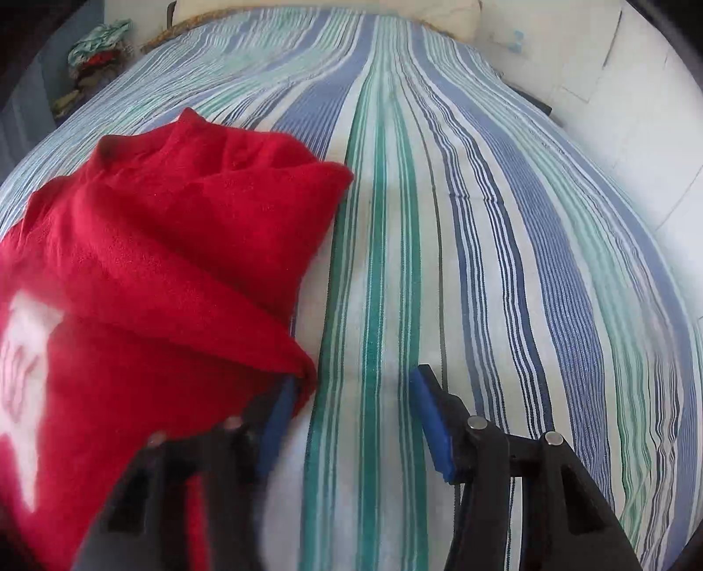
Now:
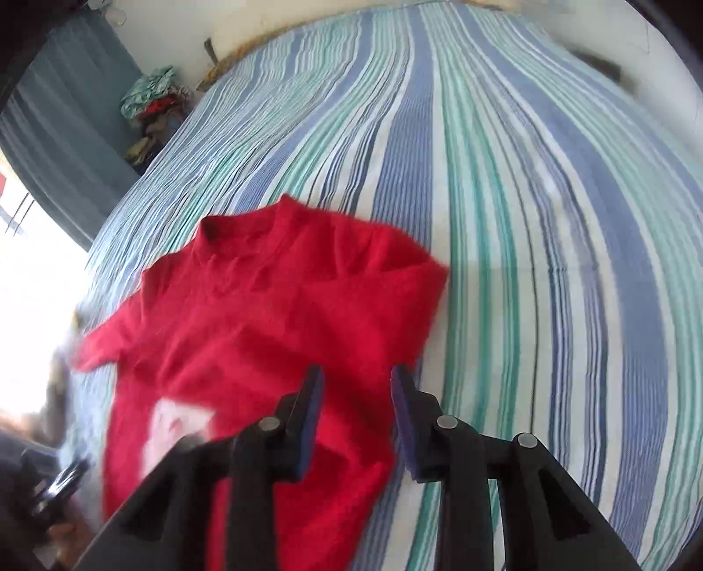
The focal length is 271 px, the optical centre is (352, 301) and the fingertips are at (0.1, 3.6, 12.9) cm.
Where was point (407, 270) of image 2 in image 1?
[296, 168]
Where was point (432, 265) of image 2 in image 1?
[324, 165]
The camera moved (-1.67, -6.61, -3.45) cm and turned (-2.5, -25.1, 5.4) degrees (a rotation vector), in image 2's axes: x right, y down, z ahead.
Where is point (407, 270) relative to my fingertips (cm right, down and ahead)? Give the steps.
Match in image 1: (296, 168)
Lens distortion: too large to triangulate
Depth by eye ≈ 17.1 cm
Right of the camera = (x - centre x) × depth / focal length = (407 - 352) × 17.1 / 271 = 3.5 cm
Down from the camera = (y - centre y) × depth / focal length = (270 - 301) × 17.1 / 271 = -2.0 cm
From the fingertips = (right, down, depth) - fingertips = (3.5, -2.0, 17.1) - (0.1, 3.6, 12.9) = (3.4, -5.6, 4.2) cm
Between the fingers? no
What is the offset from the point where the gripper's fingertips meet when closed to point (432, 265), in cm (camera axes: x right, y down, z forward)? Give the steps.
Match in image 1: (324, 165)
Lens distortion: too large to triangulate
Depth by eye ≈ 17.2 cm
Right of the camera ≈ 5.3 cm
Down from the camera ≈ -2.4 cm
From the fingertips = (right, down, depth) - fingertips = (5.3, -2.4, 17.2) - (0.1, 3.6, 12.9) = (5.2, -6.0, 4.3) cm
Between the fingers? no
